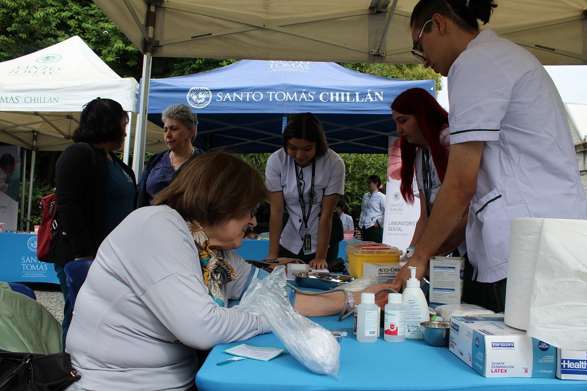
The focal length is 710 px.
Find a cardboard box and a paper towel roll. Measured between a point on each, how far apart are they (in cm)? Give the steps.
Cardboard box: at (499, 348), depth ≈ 144.3 cm
Paper towel roll: at (521, 269), depth ≈ 151.0 cm
Gap across the image ≈ 16.7 cm
Depth gap = 151.0 − 144.3 = 6.7 cm
Distance = √(gap across the image² + depth gap²) = √(16.7² + 6.7²) = 18.0 cm
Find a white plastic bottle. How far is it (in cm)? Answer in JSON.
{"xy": [414, 307], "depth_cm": 173.3}
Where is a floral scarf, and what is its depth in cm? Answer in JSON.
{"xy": [211, 264], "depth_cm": 186.4}
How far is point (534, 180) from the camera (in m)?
1.88
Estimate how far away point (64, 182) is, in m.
2.95
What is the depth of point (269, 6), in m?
3.83
